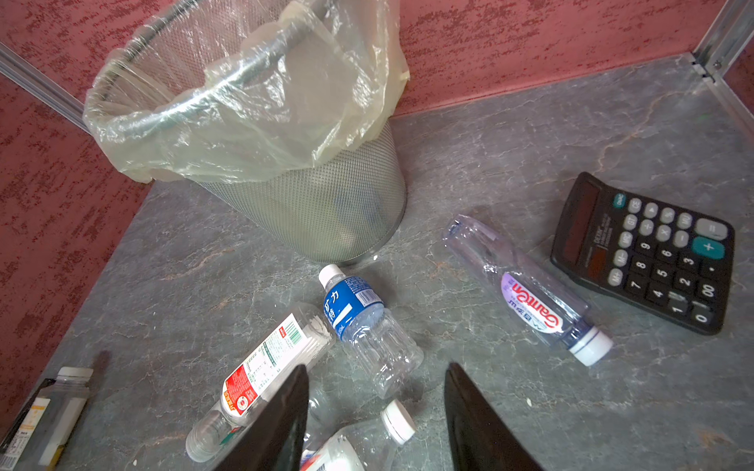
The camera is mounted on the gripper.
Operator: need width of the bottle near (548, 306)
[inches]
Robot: 1.9 in
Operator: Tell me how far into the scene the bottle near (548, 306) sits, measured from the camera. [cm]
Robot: 24.9 cm
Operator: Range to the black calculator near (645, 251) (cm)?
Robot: 26.9 cm
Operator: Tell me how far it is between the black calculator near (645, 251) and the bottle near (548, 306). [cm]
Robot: 12.4 cm
